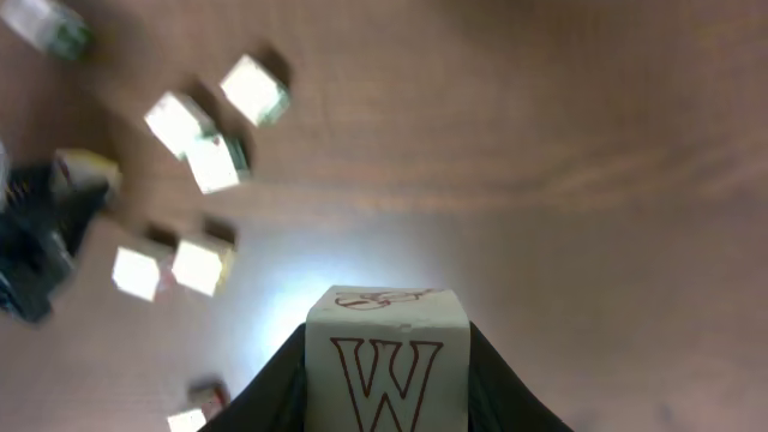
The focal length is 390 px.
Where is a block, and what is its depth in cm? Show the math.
Pixel: (387, 359)
Edge pixels: (305, 358), (469, 358)
Apparent size = 469 - 305 = 164 px
Physical size ≈ 3.4 cm
Depth = focal length × physical size / apparent size = 390 × 3.4 / 164 = 8.1 cm
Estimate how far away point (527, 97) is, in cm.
29.9
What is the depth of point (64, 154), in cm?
31.3
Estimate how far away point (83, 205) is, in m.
0.277
